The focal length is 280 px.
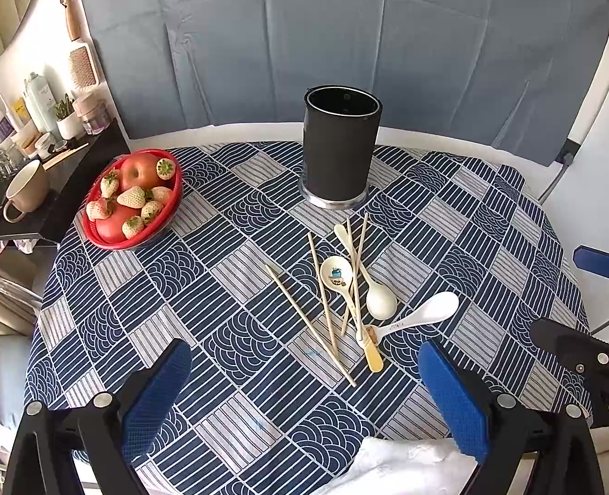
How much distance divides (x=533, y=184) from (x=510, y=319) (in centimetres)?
58.2

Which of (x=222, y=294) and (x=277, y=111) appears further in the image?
(x=277, y=111)

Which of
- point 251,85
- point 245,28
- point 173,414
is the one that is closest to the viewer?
point 173,414

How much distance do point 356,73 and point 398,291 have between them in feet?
1.368

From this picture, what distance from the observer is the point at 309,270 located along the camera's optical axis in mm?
375

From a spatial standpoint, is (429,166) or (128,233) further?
(429,166)

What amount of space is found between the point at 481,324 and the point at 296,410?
274 mm

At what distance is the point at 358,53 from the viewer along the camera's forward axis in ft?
1.425

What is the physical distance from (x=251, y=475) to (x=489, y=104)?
0.789 meters

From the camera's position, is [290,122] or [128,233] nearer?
[128,233]

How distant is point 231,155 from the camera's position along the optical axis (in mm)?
515

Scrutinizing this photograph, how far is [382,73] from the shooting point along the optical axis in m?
0.463

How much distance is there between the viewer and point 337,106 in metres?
0.395

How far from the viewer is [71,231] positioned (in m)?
0.402

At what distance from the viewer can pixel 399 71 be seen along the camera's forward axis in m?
0.457

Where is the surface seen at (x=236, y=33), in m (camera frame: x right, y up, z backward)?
(-0.123, 0.397, -0.399)

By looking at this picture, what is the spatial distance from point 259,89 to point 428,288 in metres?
0.484

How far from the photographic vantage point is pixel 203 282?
0.361 metres

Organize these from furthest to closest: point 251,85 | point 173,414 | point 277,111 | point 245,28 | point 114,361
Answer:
1. point 277,111
2. point 251,85
3. point 245,28
4. point 114,361
5. point 173,414

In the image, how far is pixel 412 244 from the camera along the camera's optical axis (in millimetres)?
405

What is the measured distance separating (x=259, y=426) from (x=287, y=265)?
20.8 cm

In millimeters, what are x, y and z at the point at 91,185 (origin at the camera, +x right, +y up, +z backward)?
(-459, 141, -471)

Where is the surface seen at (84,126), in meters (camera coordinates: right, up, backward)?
(-0.507, 0.290, -0.458)
